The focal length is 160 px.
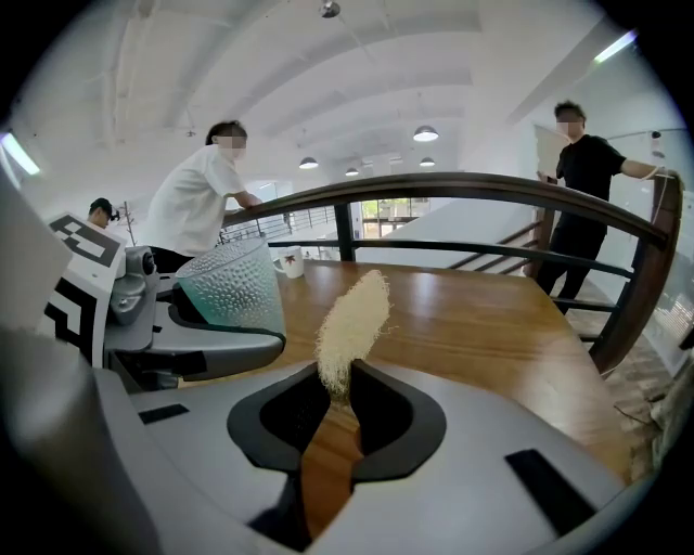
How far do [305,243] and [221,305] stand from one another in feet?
2.381

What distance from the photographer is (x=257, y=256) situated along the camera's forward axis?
107 millimetres

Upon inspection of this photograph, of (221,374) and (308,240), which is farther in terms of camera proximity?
(308,240)

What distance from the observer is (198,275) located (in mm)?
83

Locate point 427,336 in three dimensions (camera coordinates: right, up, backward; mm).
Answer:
(138, -96, -242)

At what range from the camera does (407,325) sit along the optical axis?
0.899 ft

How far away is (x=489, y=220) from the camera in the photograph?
1.403 metres

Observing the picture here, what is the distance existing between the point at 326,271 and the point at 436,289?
0.344 m

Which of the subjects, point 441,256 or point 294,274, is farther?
point 441,256

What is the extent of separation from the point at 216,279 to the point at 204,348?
0.140 feet

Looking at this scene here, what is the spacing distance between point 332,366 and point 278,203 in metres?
0.827

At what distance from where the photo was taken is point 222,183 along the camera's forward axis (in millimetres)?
617

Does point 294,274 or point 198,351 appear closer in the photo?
point 198,351

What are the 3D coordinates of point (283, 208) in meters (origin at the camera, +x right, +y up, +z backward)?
(-0.290, 0.337, -0.734)

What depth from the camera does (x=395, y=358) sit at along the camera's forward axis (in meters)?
0.216

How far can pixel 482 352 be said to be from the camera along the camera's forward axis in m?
0.190

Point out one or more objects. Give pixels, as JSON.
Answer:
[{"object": "scrubber", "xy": [352, 320]}]

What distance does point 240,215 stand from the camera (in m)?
0.883
